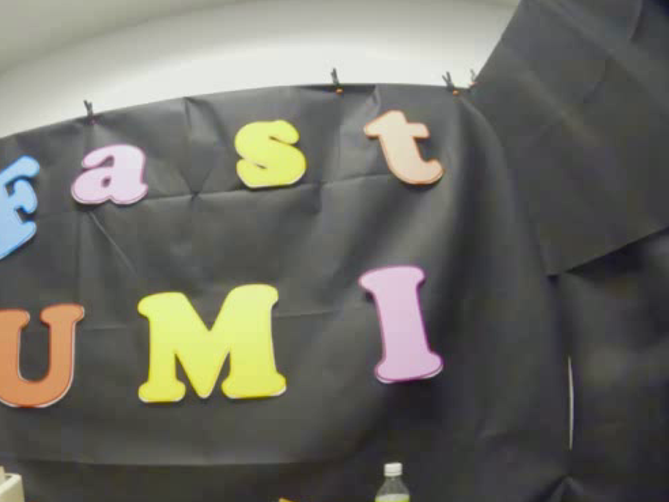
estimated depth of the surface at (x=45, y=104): 1855 mm
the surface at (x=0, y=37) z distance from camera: 1866 mm
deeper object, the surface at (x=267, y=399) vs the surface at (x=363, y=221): the surface at (x=363, y=221)
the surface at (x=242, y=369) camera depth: 991 mm
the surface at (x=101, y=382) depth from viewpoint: 920 mm
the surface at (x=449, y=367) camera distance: 1045 mm
